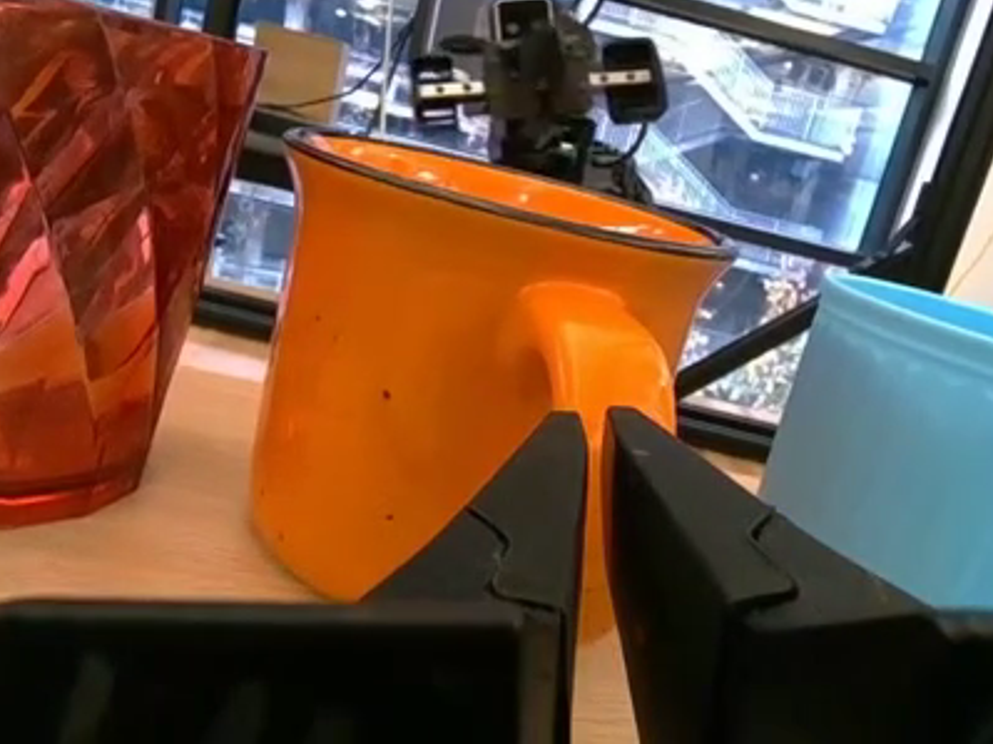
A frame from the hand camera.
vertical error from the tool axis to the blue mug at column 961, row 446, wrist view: Down: 3.8 cm
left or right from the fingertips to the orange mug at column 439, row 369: Left
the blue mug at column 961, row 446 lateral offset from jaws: Right: 9.1 cm
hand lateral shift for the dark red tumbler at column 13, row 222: Left: 10.9 cm
